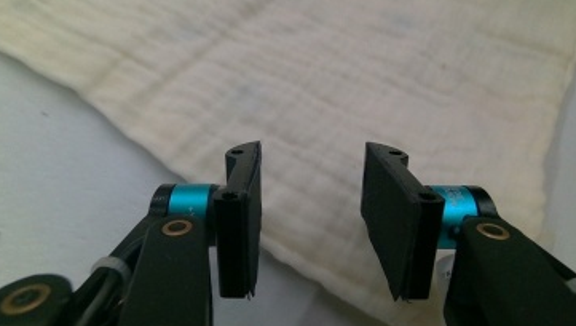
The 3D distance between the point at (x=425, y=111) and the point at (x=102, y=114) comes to 13.6 cm.
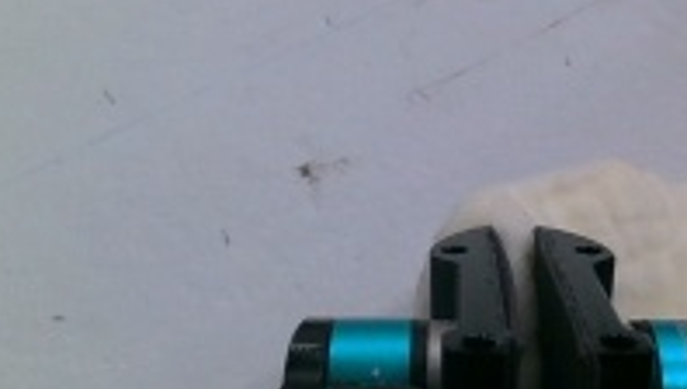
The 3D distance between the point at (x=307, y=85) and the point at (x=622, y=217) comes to 10.4 cm.
